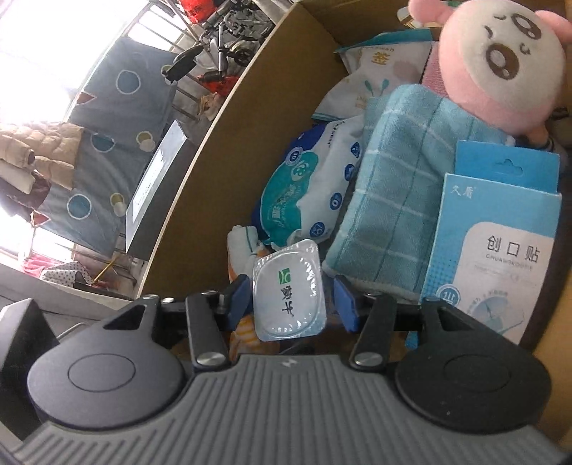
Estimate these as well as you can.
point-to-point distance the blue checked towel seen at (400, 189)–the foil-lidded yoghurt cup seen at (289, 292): 10cm.
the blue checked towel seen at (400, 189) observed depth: 16cm.
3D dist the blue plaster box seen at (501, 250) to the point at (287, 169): 19cm.
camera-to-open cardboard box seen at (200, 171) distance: 22cm.
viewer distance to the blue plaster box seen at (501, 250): 11cm.
